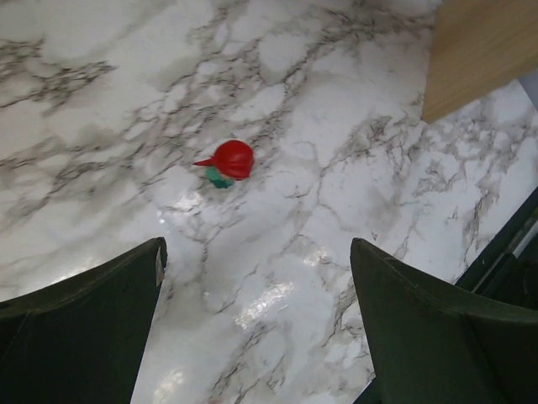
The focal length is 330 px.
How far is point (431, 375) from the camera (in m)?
0.076
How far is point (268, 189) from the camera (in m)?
0.322
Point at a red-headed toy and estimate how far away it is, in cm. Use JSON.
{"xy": [230, 164], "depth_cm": 26.2}
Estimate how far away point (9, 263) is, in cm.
23.2
